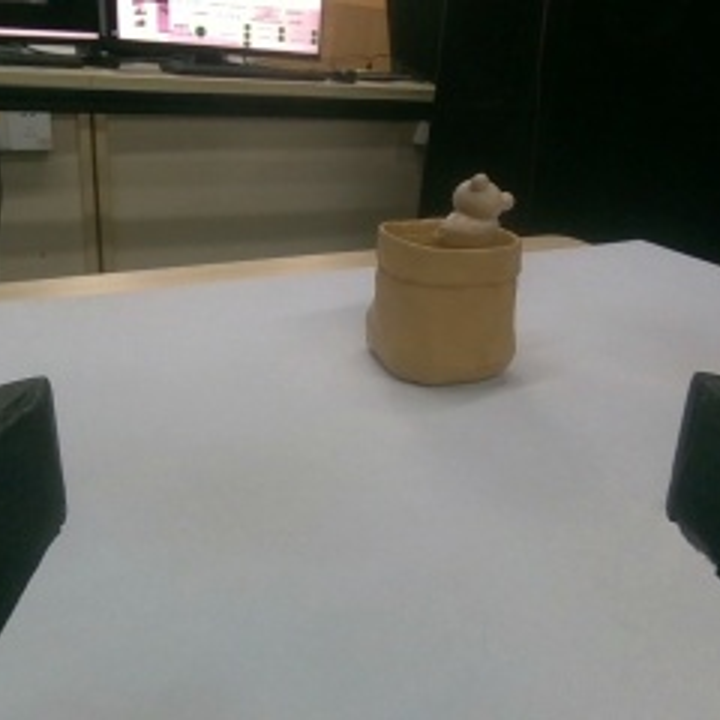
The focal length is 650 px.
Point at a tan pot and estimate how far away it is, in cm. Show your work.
Location: (445, 307)
Opposite edges: (377, 298), (515, 307)
Size in pixels = sqrt((515 - 377)^2 + (307 - 298)^2) = 138 px
Actual size ≈ 7.4 cm
Depth = focal length * actual size / size in pixels = 650 * 7.4 / 138 = 34.9 cm
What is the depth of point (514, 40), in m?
1.332
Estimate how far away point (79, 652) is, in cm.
19.0
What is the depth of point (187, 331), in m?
0.394
